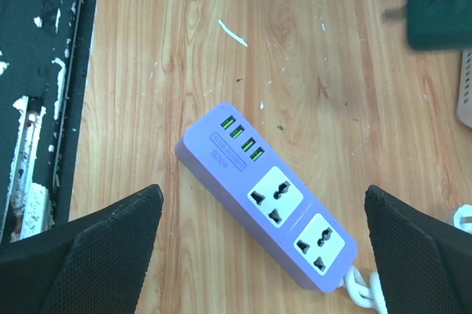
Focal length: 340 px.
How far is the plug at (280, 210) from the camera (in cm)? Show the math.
Physical size ≈ 15.8 cm
Edge pixels: (196, 122), (343, 276)
Size in pixels = √((343 − 196)² + (276 − 122)²) = 213 px
Distance from the camera = focal length × physical size ÷ size in pixels = 340 × 15.8 ÷ 213 = 25.2 cm
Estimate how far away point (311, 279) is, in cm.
24.0
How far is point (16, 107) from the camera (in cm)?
21.5
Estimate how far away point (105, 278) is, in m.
0.102
